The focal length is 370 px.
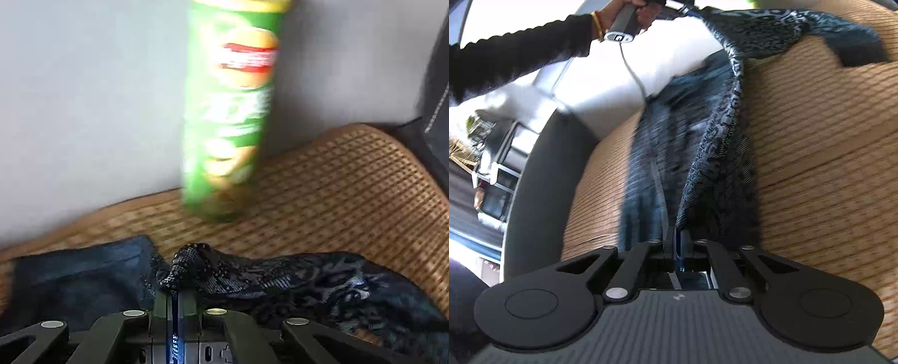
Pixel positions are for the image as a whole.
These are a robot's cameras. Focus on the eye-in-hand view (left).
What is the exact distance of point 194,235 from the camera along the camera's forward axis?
0.333 meters

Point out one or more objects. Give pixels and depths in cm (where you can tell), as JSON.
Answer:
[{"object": "green crisp can", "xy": [231, 103], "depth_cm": 27.6}, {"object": "patterned garment", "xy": [305, 279]}]

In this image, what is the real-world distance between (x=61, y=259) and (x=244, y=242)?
16.3 cm

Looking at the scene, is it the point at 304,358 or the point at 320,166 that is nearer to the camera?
the point at 304,358

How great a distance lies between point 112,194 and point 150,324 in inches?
9.84

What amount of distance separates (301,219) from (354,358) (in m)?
0.294

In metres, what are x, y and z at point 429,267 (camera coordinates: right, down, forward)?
(0.236, 0.091, 0.367)

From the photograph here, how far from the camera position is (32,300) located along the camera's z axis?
25.9cm

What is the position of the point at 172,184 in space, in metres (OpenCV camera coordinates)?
(-0.051, 0.002, 0.361)

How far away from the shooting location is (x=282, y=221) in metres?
0.362

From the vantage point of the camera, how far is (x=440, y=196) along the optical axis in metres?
0.447

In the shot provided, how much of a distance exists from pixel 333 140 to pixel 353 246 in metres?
0.148

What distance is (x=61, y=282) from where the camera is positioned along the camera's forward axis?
274 mm

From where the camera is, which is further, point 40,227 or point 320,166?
point 320,166

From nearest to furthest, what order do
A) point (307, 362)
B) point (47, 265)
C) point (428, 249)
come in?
1. point (307, 362)
2. point (47, 265)
3. point (428, 249)

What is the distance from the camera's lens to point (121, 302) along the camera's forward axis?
27.5 centimetres

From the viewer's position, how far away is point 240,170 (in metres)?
0.316

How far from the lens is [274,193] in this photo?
1.259 feet
